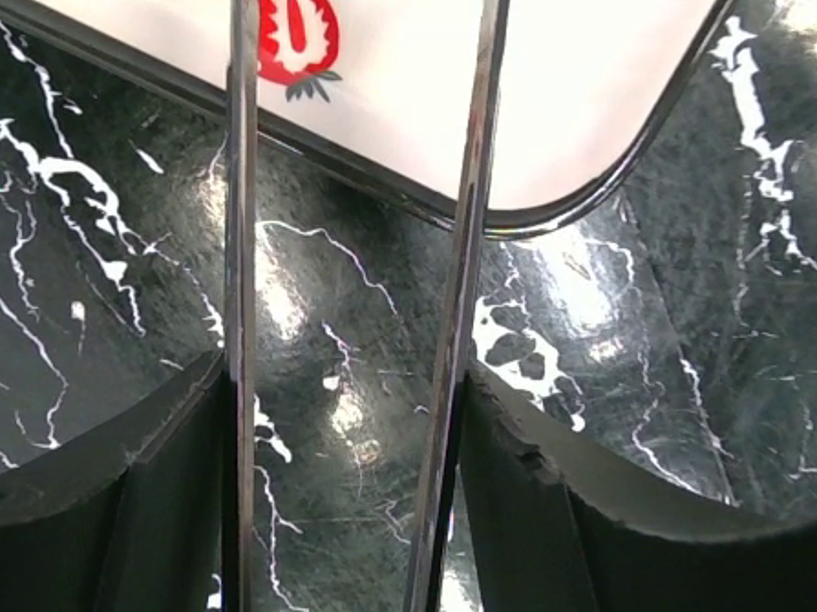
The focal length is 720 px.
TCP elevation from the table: 8.9 centimeters.
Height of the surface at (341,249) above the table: 0.0 centimeters.
